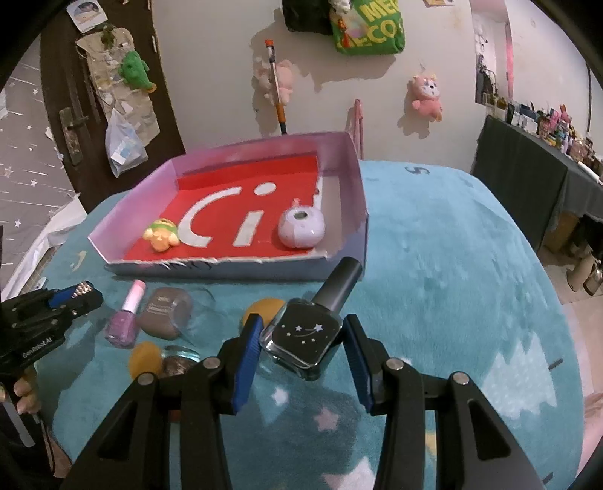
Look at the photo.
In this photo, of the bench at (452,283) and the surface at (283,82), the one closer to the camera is the bench at (452,283).
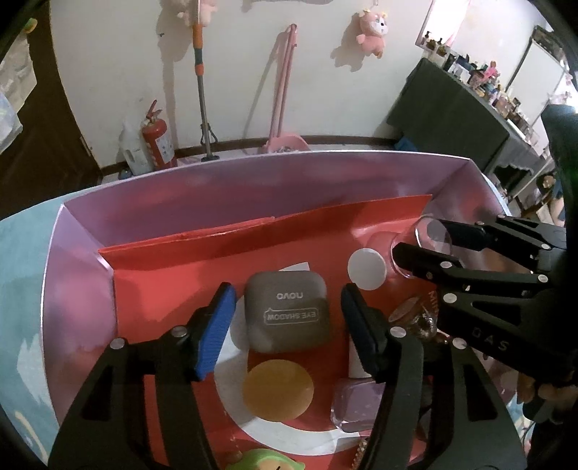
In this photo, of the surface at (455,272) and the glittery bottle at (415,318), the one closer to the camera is the surface at (455,272).
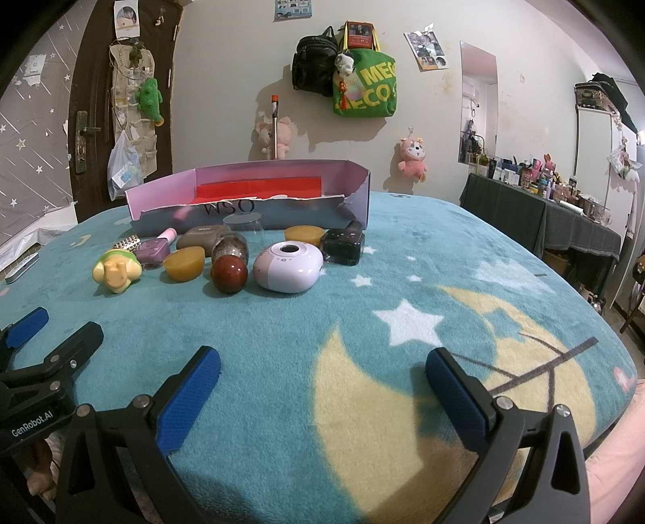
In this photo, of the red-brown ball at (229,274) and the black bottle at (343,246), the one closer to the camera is the red-brown ball.
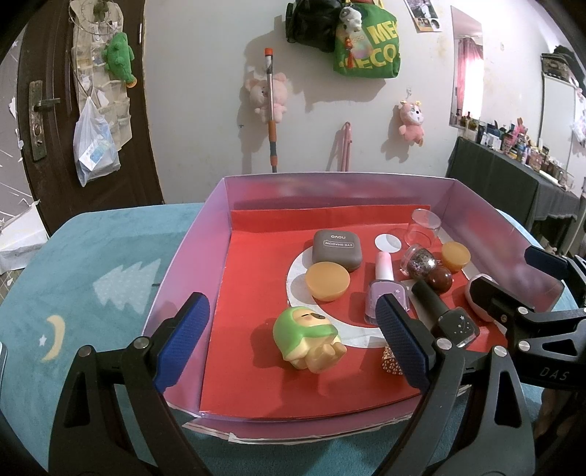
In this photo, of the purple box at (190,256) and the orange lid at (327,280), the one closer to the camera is the purple box.
